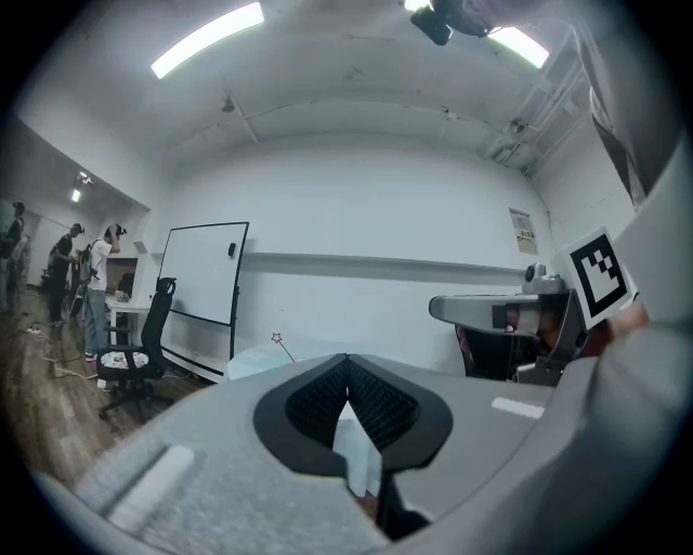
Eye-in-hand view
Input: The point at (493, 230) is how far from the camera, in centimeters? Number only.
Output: 138.1
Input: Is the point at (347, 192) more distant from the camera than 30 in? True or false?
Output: True
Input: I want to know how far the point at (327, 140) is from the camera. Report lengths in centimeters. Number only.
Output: 169.8
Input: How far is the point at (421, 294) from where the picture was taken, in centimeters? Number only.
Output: 144.1
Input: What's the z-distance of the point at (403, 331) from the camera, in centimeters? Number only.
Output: 139.1
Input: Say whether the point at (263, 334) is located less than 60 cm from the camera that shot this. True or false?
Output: False
